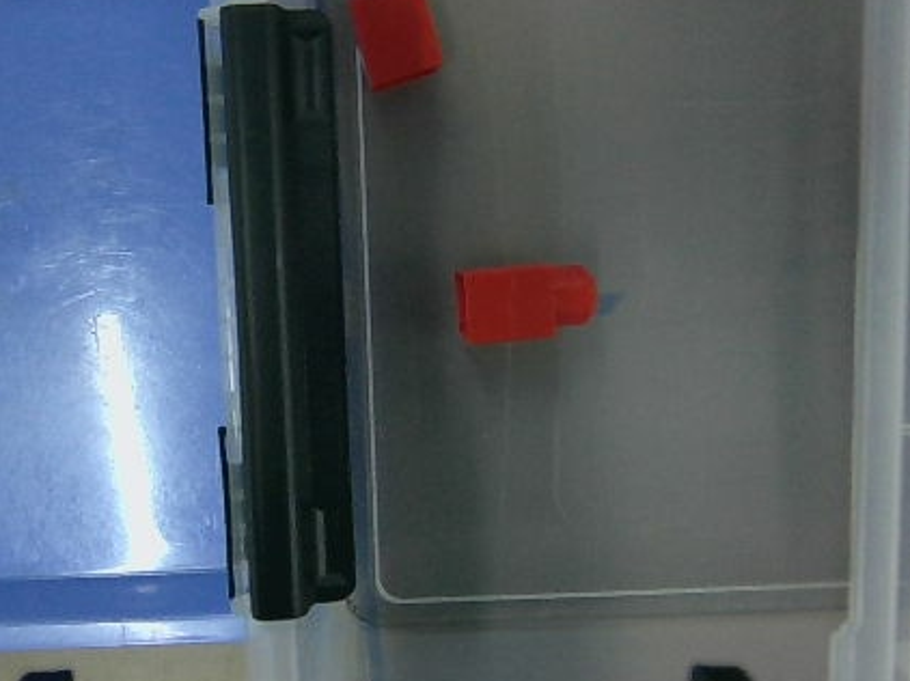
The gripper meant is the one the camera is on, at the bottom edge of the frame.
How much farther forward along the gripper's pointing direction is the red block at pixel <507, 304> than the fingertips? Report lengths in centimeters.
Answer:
26.7
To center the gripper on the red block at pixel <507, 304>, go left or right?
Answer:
right
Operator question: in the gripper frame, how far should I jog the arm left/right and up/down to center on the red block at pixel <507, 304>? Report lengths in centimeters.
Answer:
7.1 right; 3.6 up
